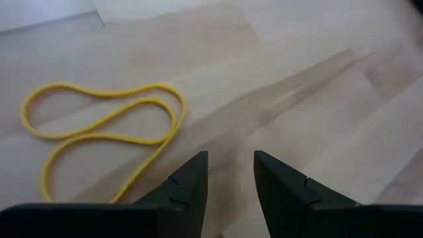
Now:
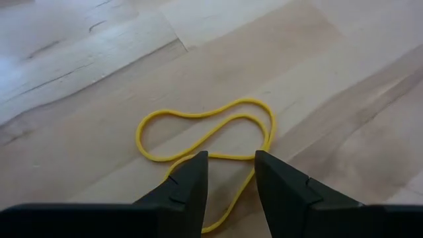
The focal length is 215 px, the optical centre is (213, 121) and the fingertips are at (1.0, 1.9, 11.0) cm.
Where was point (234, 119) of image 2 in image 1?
[144, 103]
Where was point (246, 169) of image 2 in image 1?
[147, 153]
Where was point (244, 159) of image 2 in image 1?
[148, 144]
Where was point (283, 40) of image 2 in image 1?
[206, 36]
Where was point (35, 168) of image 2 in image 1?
out of view
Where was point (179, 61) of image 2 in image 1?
[93, 35]
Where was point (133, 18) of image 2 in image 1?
out of view
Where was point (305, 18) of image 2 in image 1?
[229, 19]
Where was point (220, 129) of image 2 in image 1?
[126, 111]
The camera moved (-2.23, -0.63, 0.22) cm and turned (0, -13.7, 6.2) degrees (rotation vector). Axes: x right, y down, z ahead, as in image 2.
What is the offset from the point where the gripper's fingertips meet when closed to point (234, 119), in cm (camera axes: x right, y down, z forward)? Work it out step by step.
In image 1: (144, 103)
Lens distortion: small
With the camera's turn undone = (144, 103) rotated by (0, 13.7, -6.2) degrees = (196, 108)
Parallax in x = 196 − 234 = -38 px
Pixels from centre = 196 − 213 = -17 px
Depth = (focal length × move right − pixels from centre × move ahead) ÷ parallax = (215 × (-2.23) − (-17) × 0.22) ÷ (-38) = (-479.45 − (-3.74)) ÷ (-38) = -475.71 ÷ (-38) = 12.5 cm
Right of the camera = (x − centre x) × depth ÷ focal length = (234 − 213) × 12.5 ÷ 215 = 1.2 cm
Down from the camera = (y − centre y) × depth ÷ focal length = (119 − 121) × 12.5 ÷ 215 = -0.1 cm
Offset = (right, down, depth) − fingertips = (1.2, -0.1, 12.5) − (1.0, 1.9, 11.0) = (0.2, -2.0, 1.5) cm
Between the fingers? no
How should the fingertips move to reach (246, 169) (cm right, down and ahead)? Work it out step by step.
In image 1: (147, 153)
Lens distortion: small
With the camera's turn undone = (147, 153) rotated by (0, 13.7, -6.2) degrees = (204, 156)
Parallax in x = 204 − 246 = -42 px
Pixels from centre = 204 − 213 = -9 px
Depth = (focal length × move right − pixels from centre × move ahead) ÷ parallax = (215 × (-2.23) − (-9) × 0.22) ÷ (-42) = (-479.45 − (-1.98)) ÷ (-42) = -477.47 ÷ (-42) = 11.4 cm
Right of the camera = (x − centre x) × depth ÷ focal length = (246 − 213) × 11.4 ÷ 215 = 1.7 cm
Down from the camera = (y − centre y) × depth ÷ focal length = (169 − 121) × 11.4 ÷ 215 = 2.5 cm
Offset = (right, down, depth) − fingertips = (1.7, 2.5, 11.4) − (1.0, 1.9, 11.0) = (0.7, 0.6, 0.4) cm
Between the fingers? yes
